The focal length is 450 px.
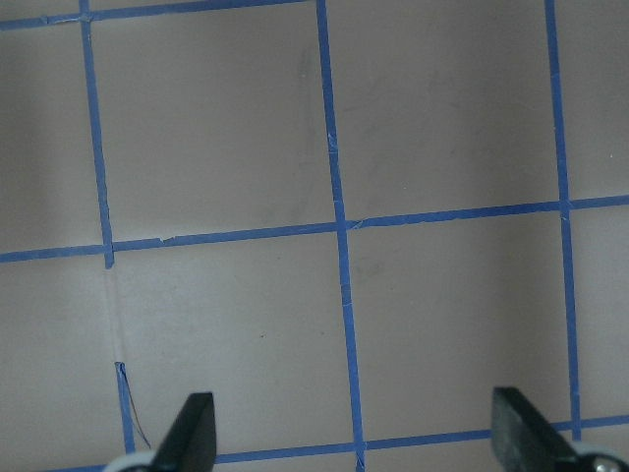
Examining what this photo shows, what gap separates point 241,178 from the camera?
1.565 ft

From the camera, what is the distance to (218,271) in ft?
1.580

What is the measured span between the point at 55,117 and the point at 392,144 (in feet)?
1.156

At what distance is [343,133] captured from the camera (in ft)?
1.562

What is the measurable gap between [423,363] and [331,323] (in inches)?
4.26

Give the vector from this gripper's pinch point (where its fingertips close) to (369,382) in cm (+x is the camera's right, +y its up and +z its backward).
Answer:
(4.2, -10.1, -33.1)

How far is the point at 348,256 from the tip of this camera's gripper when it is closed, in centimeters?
32.6

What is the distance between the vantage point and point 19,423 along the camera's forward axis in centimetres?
48.6

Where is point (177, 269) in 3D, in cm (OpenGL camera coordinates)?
(-15.1, -3.9, -48.1)

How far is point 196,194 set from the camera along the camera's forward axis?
47.7 cm

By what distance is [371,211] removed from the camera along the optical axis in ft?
1.578

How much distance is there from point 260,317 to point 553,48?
1.372ft

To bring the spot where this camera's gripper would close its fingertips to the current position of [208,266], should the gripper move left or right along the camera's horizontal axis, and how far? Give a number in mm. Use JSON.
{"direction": "left", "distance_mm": 129}

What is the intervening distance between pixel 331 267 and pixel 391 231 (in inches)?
2.93

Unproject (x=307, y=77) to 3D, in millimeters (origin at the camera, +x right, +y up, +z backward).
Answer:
(-14, 162, -472)

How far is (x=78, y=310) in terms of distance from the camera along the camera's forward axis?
481mm

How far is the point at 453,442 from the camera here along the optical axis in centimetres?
49.6

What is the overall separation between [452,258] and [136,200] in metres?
0.340

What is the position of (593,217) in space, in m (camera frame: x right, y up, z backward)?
(0.292, 0.016, -0.484)

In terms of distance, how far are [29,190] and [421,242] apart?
0.415 meters

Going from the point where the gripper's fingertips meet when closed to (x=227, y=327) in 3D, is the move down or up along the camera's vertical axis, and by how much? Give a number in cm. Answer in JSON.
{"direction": "down", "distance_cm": 4.1}

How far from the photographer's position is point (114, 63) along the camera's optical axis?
1.538ft
